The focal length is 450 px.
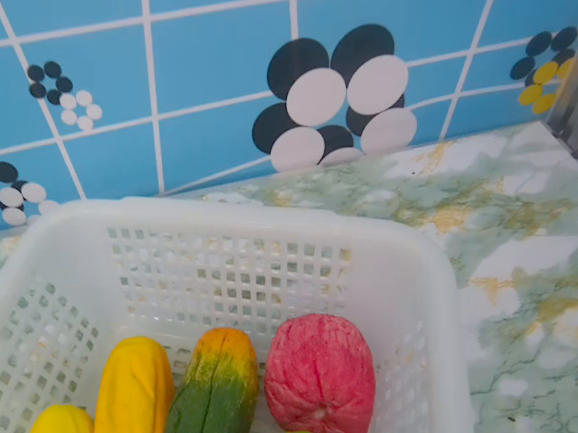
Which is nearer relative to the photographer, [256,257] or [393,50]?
[256,257]

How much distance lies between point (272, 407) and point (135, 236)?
136mm

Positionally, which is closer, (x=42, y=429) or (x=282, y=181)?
(x=42, y=429)

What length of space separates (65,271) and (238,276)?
12.5 centimetres

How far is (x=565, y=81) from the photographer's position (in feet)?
1.630

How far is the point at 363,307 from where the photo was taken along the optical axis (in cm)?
28.9

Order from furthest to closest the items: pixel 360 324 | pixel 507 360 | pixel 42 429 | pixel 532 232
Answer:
pixel 532 232, pixel 507 360, pixel 360 324, pixel 42 429

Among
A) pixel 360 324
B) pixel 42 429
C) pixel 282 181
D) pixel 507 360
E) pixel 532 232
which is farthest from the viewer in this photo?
pixel 282 181

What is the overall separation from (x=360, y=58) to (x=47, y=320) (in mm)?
331

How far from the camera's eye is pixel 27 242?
0.274m

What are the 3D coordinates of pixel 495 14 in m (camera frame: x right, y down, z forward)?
(0.164, -0.155, 0.432)

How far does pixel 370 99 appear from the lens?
0.459m

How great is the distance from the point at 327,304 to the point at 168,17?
9.61 inches

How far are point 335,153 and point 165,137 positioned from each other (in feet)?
0.577

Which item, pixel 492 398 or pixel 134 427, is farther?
pixel 492 398

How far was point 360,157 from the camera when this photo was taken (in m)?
0.503

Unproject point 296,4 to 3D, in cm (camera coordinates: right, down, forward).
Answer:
(0.2, -15.7, 38.1)

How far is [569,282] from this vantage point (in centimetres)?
37.2

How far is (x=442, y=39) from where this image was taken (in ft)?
1.432

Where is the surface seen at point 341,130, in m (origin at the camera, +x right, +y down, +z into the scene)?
(0.047, -0.078, 0.474)

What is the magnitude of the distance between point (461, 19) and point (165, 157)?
27.9 cm

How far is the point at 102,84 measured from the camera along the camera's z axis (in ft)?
1.244

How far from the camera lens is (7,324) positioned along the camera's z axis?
24.6 centimetres
